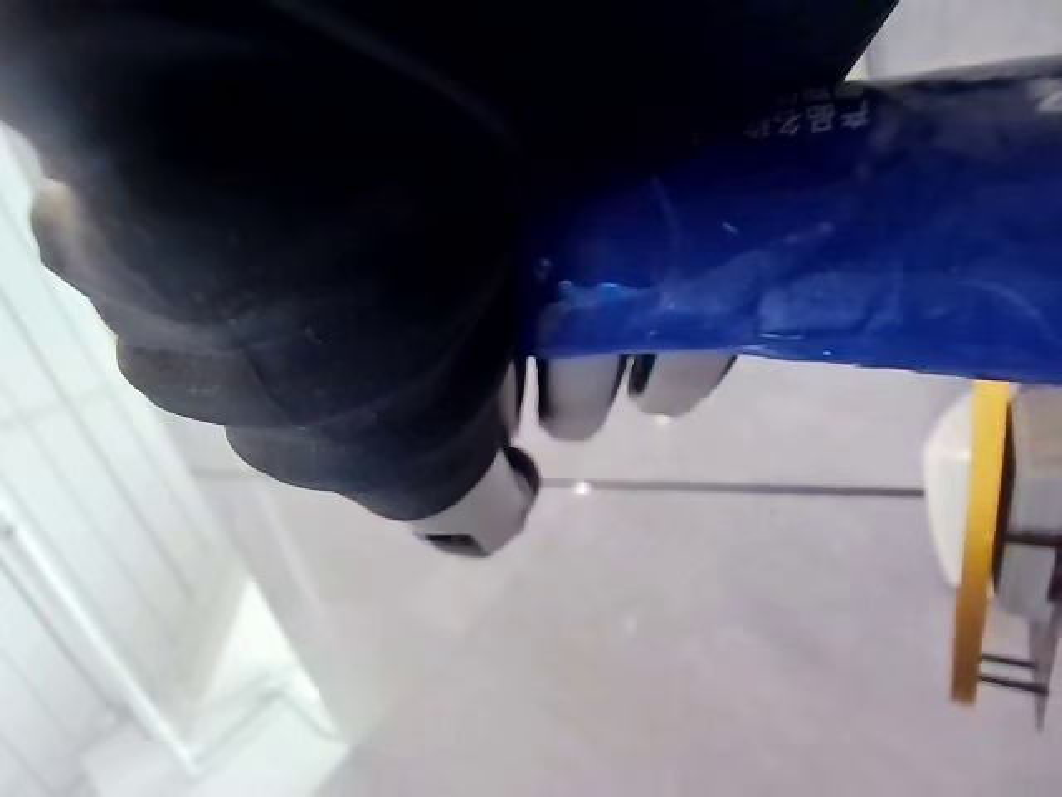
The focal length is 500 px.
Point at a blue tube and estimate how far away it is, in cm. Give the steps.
Position in the image: (868, 224)
Edge pixels: (793, 95), (793, 357)
Span in pixels = 357 − 95 = 262 px
Physical span ≈ 3.8 cm
Distance = focal length × physical span ÷ span in pixels = 500 × 3.8 ÷ 262 = 7.3 cm
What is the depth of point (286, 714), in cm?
141.8
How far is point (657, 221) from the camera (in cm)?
8.0
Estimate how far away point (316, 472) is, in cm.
7.6
